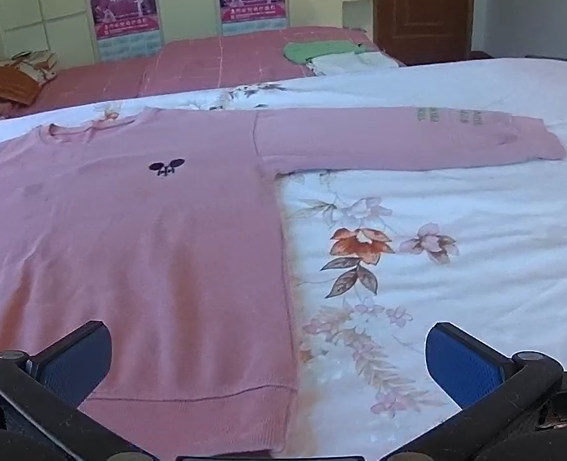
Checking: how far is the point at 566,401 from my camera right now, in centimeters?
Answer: Somewhere near 7.9 cm.
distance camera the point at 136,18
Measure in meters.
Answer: 2.466 m.
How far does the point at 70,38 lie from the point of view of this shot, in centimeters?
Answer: The camera is 244.2 cm from the point at 70,38.
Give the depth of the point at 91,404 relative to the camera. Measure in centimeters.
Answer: Roughly 27.4 cm from the viewpoint.
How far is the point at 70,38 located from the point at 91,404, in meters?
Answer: roughly 2.729 m
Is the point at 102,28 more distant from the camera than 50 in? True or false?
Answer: true
